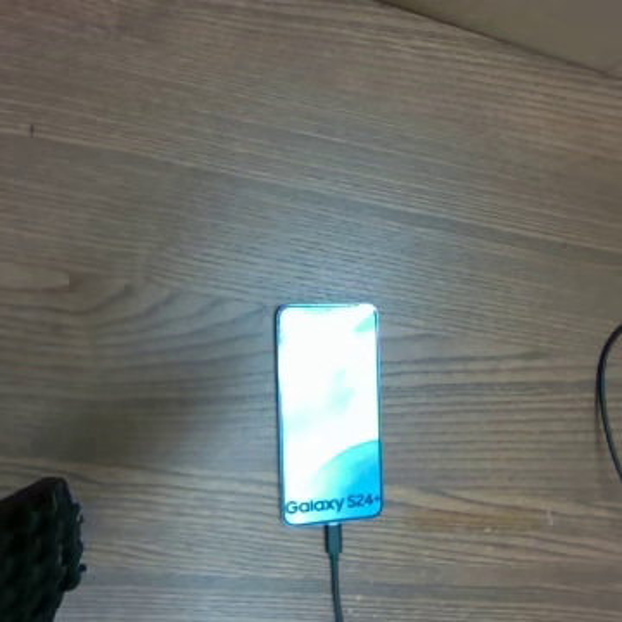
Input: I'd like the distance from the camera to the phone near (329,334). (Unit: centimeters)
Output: Looks like 41.1 centimeters.
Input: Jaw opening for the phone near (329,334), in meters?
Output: 0.074 meters wide.
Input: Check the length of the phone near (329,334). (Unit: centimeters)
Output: 15.7 centimeters or so.
